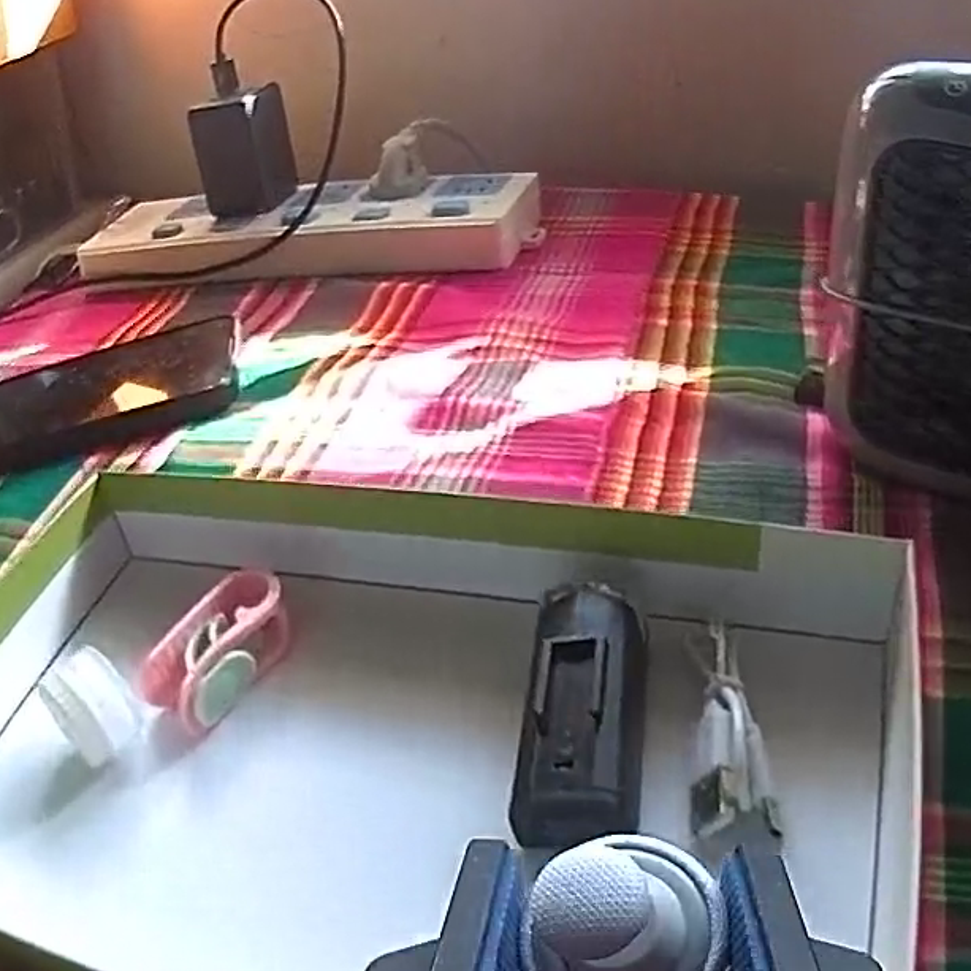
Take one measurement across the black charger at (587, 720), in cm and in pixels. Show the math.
Actual size ≈ 2.7 cm
Opposite edges: (524, 713), (644, 727)
Apparent size = √((644 − 524)² + (727 − 713)²) = 121 px
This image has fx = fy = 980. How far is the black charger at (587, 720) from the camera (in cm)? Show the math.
Distance = focal length × actual size / apparent size = 980 × 2.7 / 121 = 21.9 cm
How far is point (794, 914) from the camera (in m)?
0.10
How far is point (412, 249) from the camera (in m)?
0.43
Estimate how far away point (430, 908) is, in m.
0.20
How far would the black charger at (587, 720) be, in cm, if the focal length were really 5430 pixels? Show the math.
Distance = focal length × actual size / apparent size = 5430 × 2.7 / 121 = 121.2 cm
